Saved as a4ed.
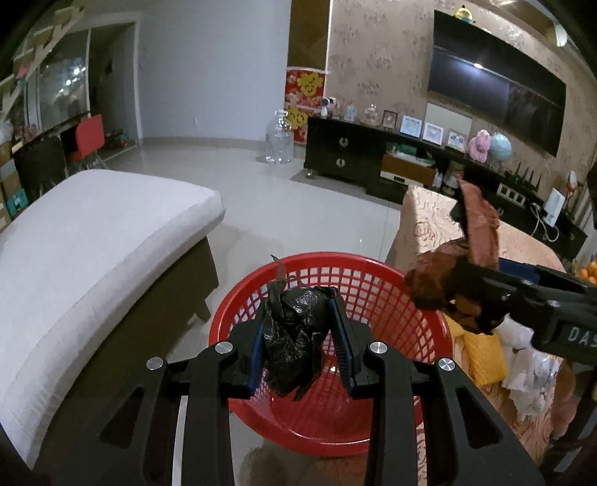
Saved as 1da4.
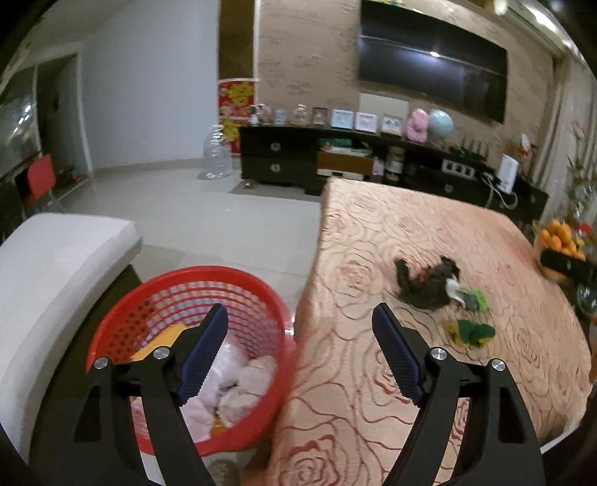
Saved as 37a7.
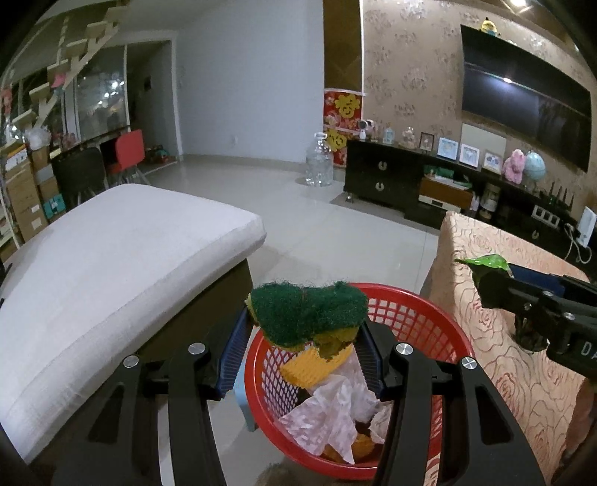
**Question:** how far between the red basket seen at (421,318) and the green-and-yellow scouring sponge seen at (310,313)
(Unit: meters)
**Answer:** approximately 0.19 m

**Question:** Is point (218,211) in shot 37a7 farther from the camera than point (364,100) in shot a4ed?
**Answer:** no

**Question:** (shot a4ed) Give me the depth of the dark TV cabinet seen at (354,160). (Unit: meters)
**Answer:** approximately 1.35 m

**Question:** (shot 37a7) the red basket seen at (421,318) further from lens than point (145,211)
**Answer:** no

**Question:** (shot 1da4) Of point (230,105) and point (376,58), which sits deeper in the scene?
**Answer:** point (230,105)

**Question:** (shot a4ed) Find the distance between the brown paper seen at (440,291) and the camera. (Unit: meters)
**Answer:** approximately 0.13 m

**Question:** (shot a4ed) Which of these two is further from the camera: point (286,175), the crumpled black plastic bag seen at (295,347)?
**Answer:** point (286,175)

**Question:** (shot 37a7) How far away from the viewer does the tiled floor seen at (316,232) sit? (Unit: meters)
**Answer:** approximately 1.25 m

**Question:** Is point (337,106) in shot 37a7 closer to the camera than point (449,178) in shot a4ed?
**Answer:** no

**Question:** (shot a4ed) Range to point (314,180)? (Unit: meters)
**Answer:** approximately 1.54 m

